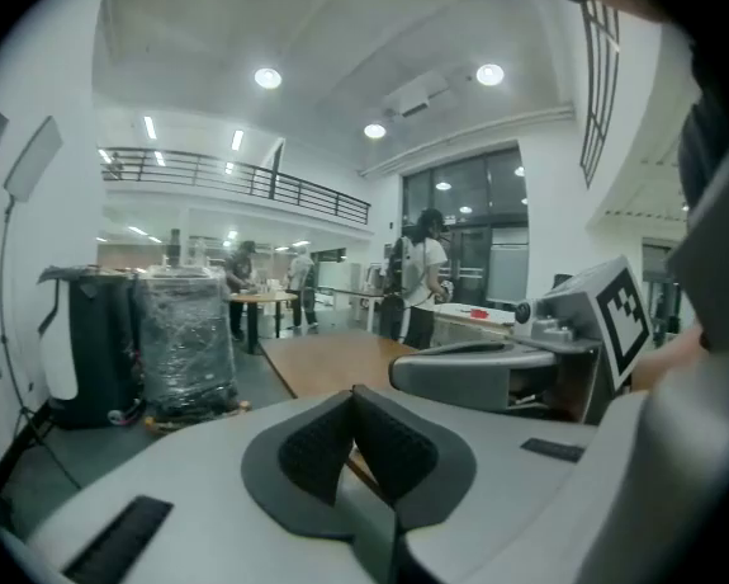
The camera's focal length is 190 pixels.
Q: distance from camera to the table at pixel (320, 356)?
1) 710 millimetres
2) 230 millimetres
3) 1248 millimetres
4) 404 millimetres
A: 1
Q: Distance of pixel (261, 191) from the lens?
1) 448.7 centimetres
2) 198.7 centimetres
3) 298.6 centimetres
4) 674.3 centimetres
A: 1
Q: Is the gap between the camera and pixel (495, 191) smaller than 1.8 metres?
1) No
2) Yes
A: 1
